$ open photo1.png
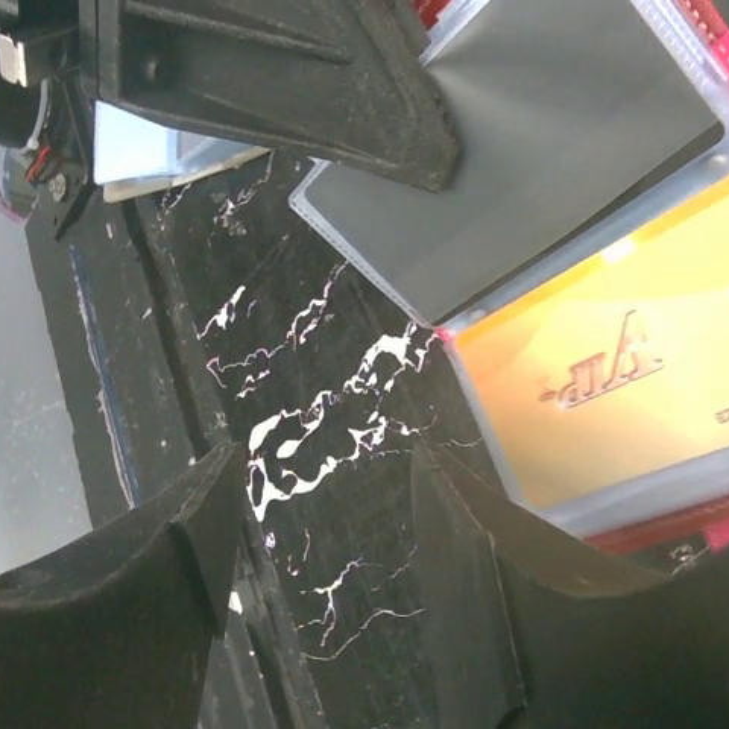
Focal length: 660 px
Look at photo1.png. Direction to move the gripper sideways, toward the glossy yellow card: right.
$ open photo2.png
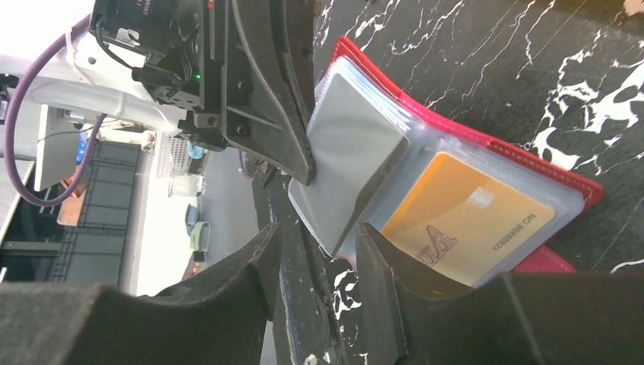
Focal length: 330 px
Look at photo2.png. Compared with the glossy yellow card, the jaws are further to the left in the image.
